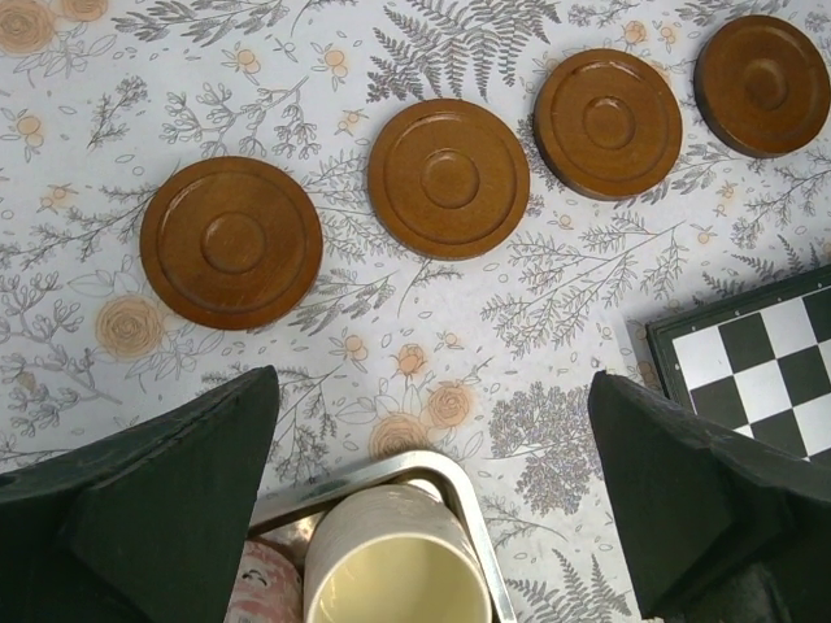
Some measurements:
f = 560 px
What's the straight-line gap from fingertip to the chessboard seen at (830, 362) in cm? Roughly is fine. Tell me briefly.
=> Approximately 37 cm.
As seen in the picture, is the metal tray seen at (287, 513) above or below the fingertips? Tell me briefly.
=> The metal tray seen at (287, 513) appears below the fingertips in the picture.
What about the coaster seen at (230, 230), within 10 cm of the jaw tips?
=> no
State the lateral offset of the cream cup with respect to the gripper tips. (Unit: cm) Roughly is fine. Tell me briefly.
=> About 3 cm to the left.
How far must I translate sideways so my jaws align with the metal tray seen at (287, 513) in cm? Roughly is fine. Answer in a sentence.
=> That's 9 cm to the left.
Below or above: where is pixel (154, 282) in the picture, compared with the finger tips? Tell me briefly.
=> Pixel (154, 282) appears above the finger tips in the picture.
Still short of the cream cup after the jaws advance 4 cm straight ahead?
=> no
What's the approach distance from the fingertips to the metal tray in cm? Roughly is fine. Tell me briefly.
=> About 4 cm, forward only.
